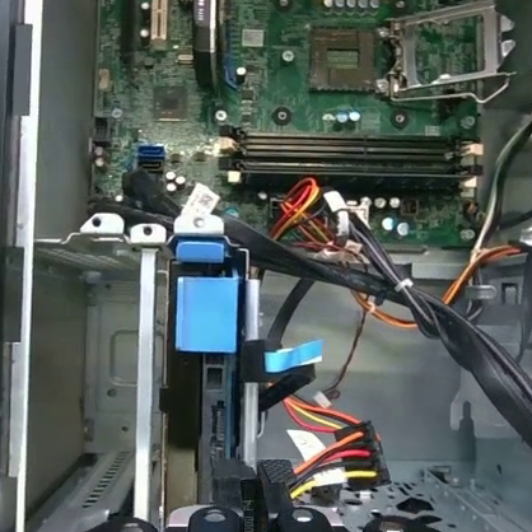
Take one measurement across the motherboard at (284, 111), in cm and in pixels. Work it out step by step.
True size ≈ 24.4 cm
Endpoints: (96, 110), (478, 113)
Size in pixels = √((478 - 96)² + (113 - 110)²) = 382 px
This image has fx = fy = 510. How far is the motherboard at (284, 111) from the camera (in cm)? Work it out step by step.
Distance from the camera = focal length × true size / size in pixels = 510 × 24.4 / 382 = 32.6 cm
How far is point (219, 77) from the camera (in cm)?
31.8
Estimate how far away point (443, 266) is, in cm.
32.5
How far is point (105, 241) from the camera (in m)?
0.192
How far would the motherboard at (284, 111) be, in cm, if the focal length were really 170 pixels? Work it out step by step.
Distance from the camera = focal length × true size / size in pixels = 170 × 24.4 / 382 = 10.9 cm
